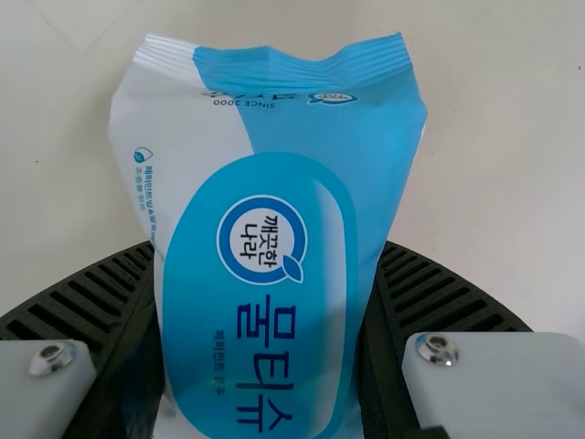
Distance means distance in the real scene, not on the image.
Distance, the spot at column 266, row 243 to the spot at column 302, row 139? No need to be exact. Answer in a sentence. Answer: The spot at column 266, row 243 and the spot at column 302, row 139 sit about 25 millimetres from each other.
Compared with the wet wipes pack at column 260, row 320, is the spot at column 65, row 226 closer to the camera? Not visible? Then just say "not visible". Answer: no
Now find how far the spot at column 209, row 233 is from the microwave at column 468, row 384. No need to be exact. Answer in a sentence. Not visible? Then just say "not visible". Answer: not visible
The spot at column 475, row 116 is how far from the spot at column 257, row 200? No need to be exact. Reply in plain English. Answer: Straight-line distance, the spot at column 257, row 200 to the spot at column 475, row 116: 129 millimetres.
